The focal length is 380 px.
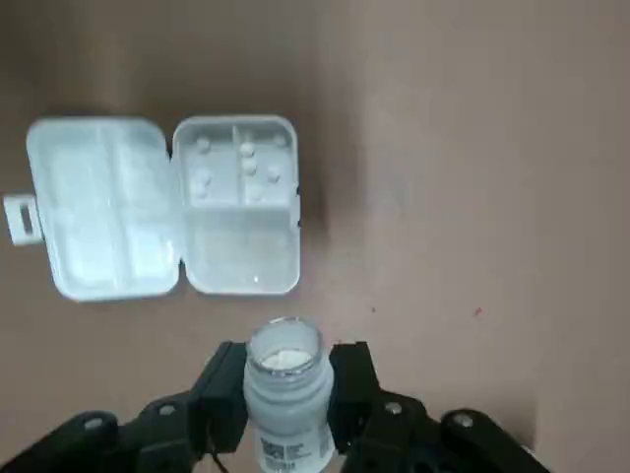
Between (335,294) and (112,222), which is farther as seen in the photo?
(335,294)

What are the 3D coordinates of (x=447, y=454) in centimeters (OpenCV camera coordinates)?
(3.1, 5.1, 9.1)

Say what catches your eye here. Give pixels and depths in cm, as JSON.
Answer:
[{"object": "medicine bottle", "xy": [285, 404], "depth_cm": 11.0}, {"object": "medicine box", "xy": [236, 252], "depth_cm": 24.2}]

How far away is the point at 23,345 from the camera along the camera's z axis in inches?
10.73

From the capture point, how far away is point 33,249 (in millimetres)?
255

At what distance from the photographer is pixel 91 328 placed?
0.271 m

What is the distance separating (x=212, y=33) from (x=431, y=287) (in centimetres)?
21.9

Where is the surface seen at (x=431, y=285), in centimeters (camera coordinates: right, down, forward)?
(8.2, 3.2, 27.4)

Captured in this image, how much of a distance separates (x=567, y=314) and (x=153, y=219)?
304 millimetres

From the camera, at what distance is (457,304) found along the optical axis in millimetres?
279

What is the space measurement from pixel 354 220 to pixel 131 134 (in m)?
0.147

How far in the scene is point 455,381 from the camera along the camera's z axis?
0.297 metres

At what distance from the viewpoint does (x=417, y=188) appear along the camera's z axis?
0.835 feet

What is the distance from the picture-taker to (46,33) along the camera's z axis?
0.725 ft

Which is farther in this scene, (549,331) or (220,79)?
(549,331)

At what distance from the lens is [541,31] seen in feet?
0.758

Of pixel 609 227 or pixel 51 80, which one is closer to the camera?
pixel 51 80

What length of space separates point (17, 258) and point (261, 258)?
16.9 centimetres
